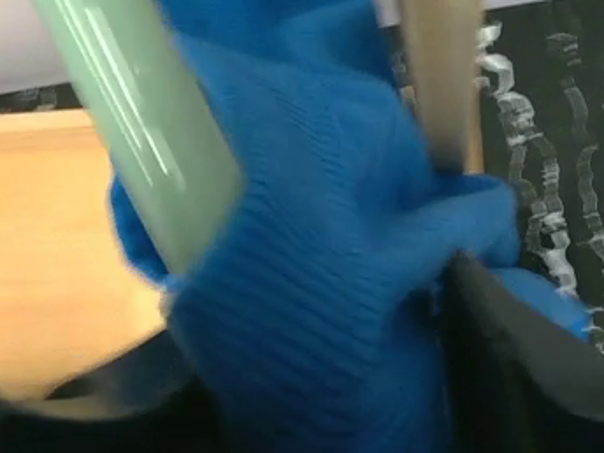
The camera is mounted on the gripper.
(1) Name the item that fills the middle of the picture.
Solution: A crumpled blue cloth.
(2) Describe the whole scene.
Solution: A bunched-up, ribbed blue cloth fills the centre, with a smooth pale green bar and a blurry beige bar reaching in from the top. Dark, blurred gripper parts show along the bottom. Behind them are a light orange-tan surface on the left and a dark surface with wavy white markings on the right.
(3) how far the blue fabric at <329, 320> from point <497, 2>
(in centimeters)
Solution: 53.9cm
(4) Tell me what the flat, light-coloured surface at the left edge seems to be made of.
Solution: Wood, by the look of it.
(5) How far off is point <218, 411> from whoever took this picture? (in centimeters)
Solution: 8.4cm
